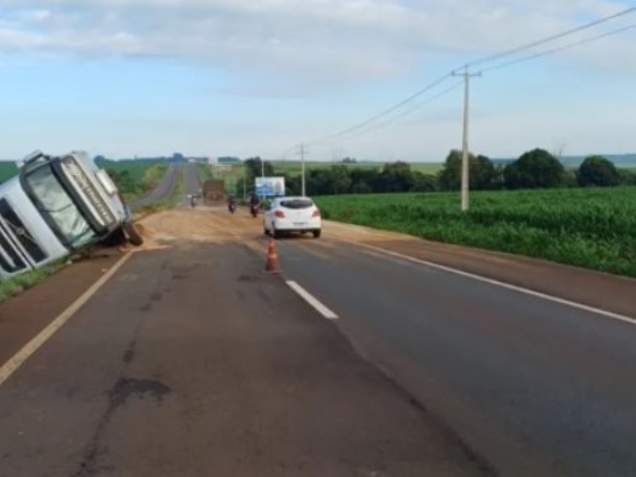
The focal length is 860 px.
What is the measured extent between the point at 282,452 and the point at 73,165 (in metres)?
15.7

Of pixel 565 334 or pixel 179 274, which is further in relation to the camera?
pixel 179 274

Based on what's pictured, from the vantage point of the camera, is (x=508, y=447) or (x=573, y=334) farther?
(x=573, y=334)

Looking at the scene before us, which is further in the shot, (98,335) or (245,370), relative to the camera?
(98,335)

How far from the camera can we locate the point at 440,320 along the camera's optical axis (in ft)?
35.0

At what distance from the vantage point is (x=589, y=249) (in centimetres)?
1970

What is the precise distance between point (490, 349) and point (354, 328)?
1892mm

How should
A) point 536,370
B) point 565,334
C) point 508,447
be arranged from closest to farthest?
point 508,447 < point 536,370 < point 565,334

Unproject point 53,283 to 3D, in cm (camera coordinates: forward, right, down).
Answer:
(1582, -492, 84)

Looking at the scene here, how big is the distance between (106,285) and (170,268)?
147 inches

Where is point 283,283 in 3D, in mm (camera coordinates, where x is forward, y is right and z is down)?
(15324, -610, 809)

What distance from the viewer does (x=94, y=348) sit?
8808mm

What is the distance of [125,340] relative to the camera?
929 centimetres

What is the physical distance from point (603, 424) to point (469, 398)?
1044 millimetres

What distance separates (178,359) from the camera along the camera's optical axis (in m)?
8.23

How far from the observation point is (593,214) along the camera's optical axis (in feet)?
77.6

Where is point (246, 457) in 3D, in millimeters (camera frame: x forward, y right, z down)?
(5127, -424, 1308)

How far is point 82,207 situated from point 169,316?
903 cm

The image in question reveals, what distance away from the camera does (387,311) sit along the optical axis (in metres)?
11.5

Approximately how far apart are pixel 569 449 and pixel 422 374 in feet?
7.32

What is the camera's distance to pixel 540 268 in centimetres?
1845

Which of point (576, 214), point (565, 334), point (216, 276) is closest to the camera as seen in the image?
point (565, 334)

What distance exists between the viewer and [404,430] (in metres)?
5.71
